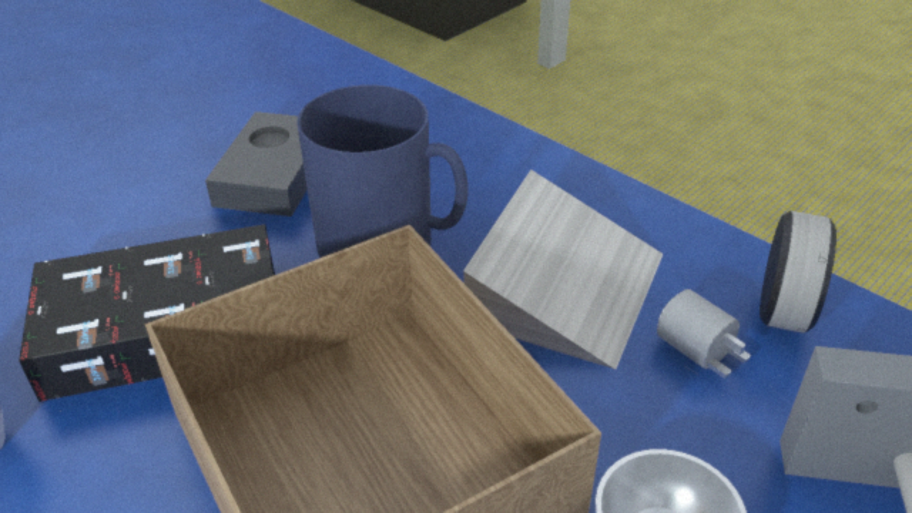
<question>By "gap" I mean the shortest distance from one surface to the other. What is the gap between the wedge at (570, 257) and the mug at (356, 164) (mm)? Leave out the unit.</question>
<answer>30</answer>
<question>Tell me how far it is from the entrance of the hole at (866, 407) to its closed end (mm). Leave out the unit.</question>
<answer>6</answer>
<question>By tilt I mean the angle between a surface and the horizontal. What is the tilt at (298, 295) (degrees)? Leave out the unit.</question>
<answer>90</answer>
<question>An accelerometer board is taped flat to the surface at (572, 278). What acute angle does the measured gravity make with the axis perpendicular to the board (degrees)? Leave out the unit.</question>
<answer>24</answer>
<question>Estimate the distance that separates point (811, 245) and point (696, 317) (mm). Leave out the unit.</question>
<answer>91</answer>
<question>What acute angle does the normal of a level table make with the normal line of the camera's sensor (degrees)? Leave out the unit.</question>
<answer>49</answer>
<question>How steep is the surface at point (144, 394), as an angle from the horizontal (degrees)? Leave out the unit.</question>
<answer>0</answer>
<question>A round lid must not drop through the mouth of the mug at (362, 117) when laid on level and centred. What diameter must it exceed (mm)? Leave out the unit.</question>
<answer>94</answer>
